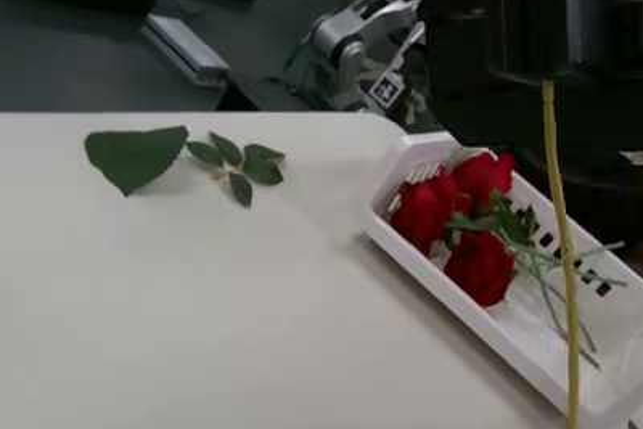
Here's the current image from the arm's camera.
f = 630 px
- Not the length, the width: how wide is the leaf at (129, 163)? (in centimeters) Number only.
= 7.1
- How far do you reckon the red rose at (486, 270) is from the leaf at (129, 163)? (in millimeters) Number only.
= 371
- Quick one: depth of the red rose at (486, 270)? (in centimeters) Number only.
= 68.1
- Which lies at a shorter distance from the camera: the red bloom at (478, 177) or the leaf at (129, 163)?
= leaf
